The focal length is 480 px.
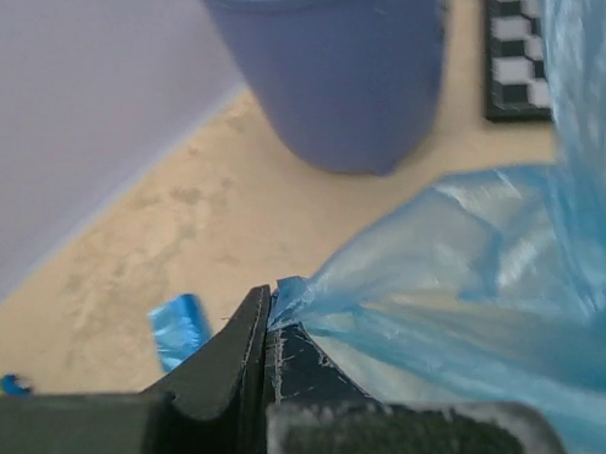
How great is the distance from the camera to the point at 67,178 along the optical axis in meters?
0.615

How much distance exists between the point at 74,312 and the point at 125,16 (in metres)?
0.359

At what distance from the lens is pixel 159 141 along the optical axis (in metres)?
0.669

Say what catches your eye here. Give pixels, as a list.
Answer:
- pinched film [509, 275]

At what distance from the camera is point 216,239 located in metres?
0.573

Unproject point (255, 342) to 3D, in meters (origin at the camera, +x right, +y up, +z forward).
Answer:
(-0.010, -0.024, 0.100)

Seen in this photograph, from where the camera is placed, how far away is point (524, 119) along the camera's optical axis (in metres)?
0.536

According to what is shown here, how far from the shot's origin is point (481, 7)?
61.8 cm

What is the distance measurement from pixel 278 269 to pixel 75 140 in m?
0.309

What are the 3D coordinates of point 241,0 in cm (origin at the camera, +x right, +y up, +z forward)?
(-4.3, 16.0, 33.2)

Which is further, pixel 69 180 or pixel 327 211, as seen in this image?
pixel 69 180

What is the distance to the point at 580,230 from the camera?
23.6 cm

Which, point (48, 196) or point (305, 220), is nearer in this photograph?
point (305, 220)

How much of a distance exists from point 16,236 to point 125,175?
0.521ft

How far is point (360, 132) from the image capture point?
0.473 meters

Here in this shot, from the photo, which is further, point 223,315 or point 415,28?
point 223,315

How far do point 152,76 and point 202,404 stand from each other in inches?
24.34

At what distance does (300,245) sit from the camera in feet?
1.777
